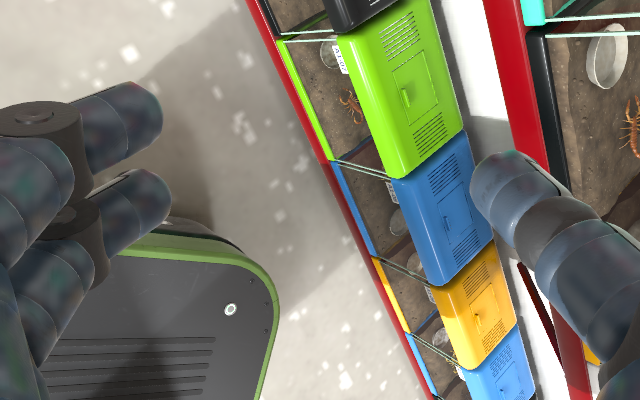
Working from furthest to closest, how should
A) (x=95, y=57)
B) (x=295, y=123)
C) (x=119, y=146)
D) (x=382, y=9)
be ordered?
(x=295, y=123) → (x=95, y=57) → (x=382, y=9) → (x=119, y=146)

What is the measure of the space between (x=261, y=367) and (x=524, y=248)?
81.8 cm

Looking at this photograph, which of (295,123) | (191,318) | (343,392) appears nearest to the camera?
(191,318)

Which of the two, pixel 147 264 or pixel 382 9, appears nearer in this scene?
pixel 382 9

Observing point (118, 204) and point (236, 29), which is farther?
point (236, 29)

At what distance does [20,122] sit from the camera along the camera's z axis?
0.093m

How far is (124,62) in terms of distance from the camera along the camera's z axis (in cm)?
86.8

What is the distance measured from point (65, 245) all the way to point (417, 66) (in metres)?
0.644

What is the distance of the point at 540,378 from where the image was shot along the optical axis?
1116 mm

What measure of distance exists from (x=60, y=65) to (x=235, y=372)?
57.6cm

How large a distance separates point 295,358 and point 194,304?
552 mm

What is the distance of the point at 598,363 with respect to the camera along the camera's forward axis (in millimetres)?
633

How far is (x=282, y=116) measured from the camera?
106.9 centimetres

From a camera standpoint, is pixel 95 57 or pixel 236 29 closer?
pixel 95 57

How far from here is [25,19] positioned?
2.540 ft

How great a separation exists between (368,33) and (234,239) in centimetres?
58.2

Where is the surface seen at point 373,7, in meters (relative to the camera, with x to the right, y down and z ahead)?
(0.066, -0.239, 0.625)

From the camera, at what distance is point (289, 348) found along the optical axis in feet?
4.025

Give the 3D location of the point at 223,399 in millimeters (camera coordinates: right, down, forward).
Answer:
(-159, 330, 833)

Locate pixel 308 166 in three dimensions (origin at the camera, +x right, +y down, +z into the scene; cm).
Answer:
(-2.6, -7.6, 113.7)

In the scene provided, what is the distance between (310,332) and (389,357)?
321mm

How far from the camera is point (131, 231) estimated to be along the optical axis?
118 mm

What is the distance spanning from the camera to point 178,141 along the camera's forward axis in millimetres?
954
